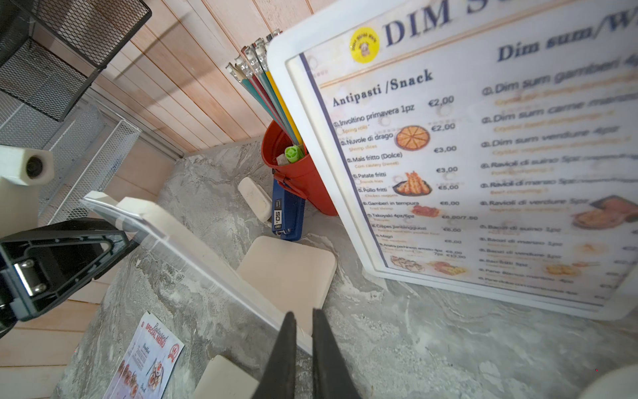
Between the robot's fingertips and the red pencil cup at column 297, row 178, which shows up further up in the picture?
In the picture, the red pencil cup at column 297, row 178 appears further up.
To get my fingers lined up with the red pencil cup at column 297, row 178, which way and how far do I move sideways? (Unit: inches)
Something like 0.4 inches left.
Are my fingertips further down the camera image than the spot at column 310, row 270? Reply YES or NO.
YES.
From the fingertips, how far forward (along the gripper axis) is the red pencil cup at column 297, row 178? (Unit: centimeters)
16.1 centimeters in the pointing direction.
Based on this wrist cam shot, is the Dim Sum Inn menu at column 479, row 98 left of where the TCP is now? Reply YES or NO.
NO.
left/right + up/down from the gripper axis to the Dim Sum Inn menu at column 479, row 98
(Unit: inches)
The gripper should go 3.0 inches right and 3.2 inches up.
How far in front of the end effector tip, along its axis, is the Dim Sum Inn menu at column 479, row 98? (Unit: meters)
The Dim Sum Inn menu at column 479, row 98: 0.044 meters.
